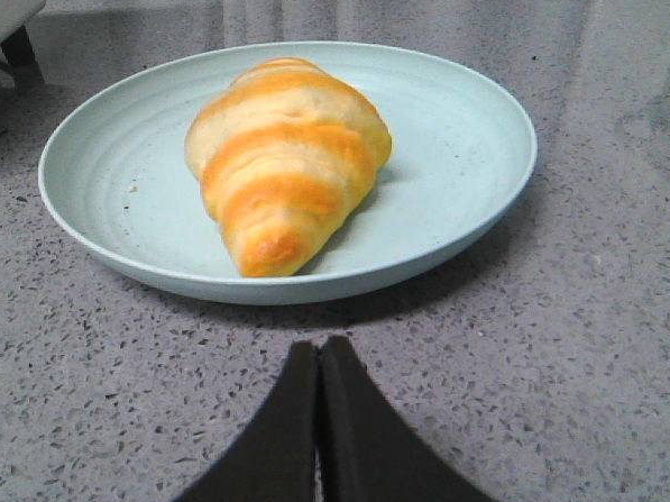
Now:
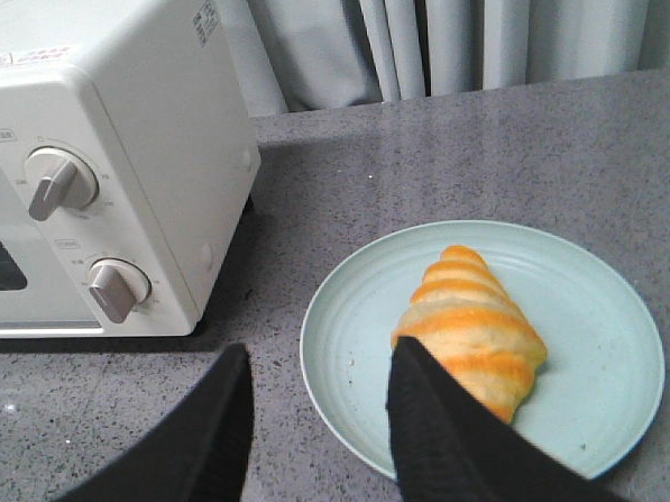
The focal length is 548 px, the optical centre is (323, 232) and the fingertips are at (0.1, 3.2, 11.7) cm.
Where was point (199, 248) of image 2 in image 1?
out of view
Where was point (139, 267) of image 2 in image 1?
out of view
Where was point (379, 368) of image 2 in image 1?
[172, 194]
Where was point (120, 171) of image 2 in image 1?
out of view
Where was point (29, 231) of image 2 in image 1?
out of view
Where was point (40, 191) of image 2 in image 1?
out of view
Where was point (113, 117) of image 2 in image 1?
out of view
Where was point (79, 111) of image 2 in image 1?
out of view
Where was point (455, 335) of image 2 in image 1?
[265, 102]
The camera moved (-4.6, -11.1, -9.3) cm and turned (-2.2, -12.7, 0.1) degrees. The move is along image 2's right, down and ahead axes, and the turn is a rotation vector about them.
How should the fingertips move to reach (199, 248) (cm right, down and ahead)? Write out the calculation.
Same point in image 1: out of view, so can't triangulate
Depth ~ 36.4 cm
Right of the camera = (x - centre x) * depth / focal length = (199 - 323) * 36.4 / 548 = -8.2 cm
Down from the camera = (y - centre y) * depth / focal length = (248 - 232) * 36.4 / 548 = 1.1 cm
Offset = (right, down, depth) - fingertips = (-8.2, 1.1, 36.4) - (0.1, 3.2, 11.7) = (-8.3, -2.1, 24.7) cm
Would closing now pinch that exact spot? no
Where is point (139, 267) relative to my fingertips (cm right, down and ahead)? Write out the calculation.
Same point in image 1: out of view, so can't triangulate
Depth ~ 32.1 cm
Right of the camera = (x - centre x) * depth / focal length = (139 - 323) * 32.1 / 548 = -10.8 cm
Down from the camera = (y - centre y) * depth / focal length = (267 - 232) * 32.1 / 548 = 2.1 cm
Offset = (right, down, depth) - fingertips = (-10.8, 2.1, 32.1) - (0.1, 3.2, 11.7) = (-10.9, -1.1, 20.4) cm
Would closing now pinch that exact spot? no
